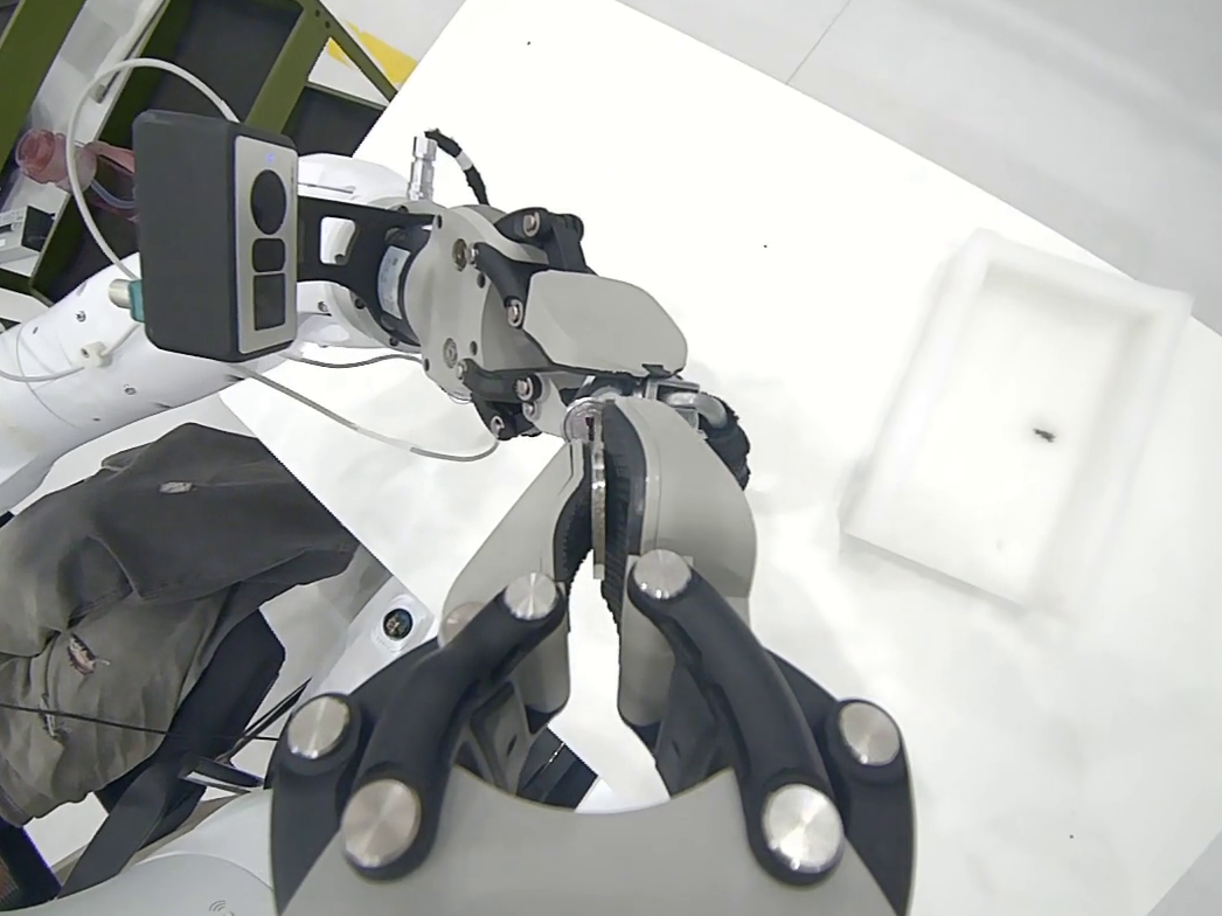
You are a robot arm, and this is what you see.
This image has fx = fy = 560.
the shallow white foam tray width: 172 millimeters
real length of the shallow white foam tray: 258 millimeters
